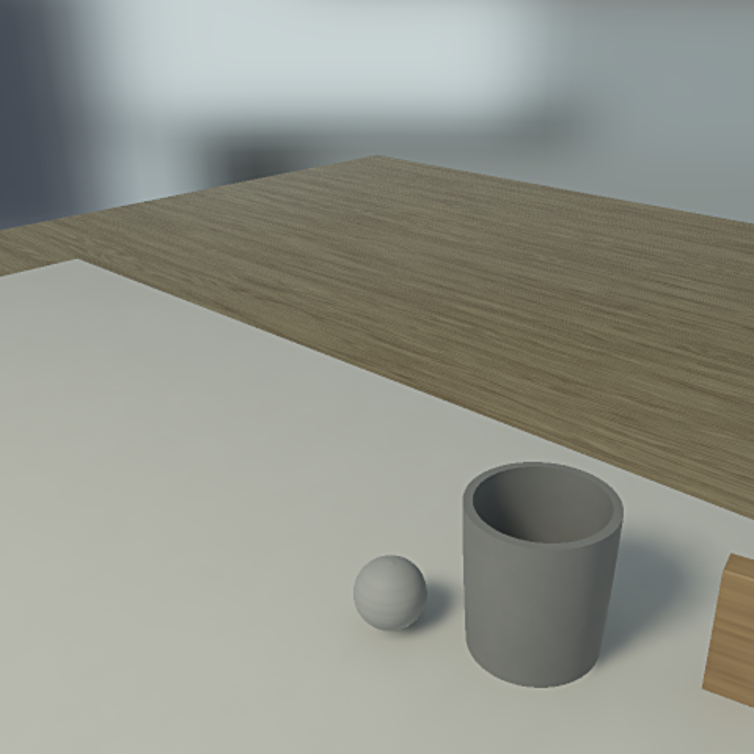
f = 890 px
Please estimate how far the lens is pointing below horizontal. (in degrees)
25 degrees
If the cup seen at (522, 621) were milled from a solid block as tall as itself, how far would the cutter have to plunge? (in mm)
80 mm
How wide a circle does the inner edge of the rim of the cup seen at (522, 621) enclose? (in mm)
69 mm
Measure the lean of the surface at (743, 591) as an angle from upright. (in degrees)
0 degrees
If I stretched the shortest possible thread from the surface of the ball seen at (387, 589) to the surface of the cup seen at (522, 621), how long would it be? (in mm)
21 mm
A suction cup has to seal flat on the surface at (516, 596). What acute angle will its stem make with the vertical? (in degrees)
88 degrees
